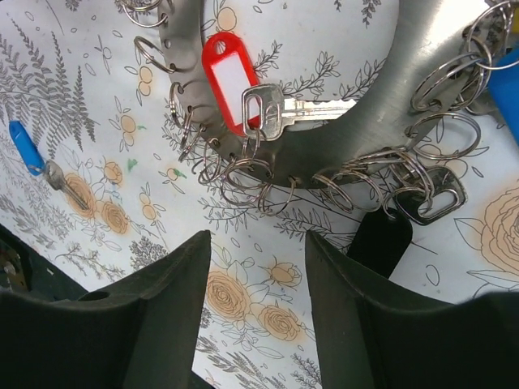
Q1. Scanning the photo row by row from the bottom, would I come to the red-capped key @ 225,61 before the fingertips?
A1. No.

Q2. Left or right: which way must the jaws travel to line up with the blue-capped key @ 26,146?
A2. Left for the blue-capped key @ 26,146.

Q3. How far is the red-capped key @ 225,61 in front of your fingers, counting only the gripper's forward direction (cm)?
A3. 6.0 centimetres along the approach axis.

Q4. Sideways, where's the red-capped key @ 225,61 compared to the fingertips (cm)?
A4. 1.4 centimetres to the left to line up with the red-capped key @ 225,61.

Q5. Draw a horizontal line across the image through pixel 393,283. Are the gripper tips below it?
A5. No.

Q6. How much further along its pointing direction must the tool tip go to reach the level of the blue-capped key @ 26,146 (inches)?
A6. Roughly 4.7 inches ahead of the tips.

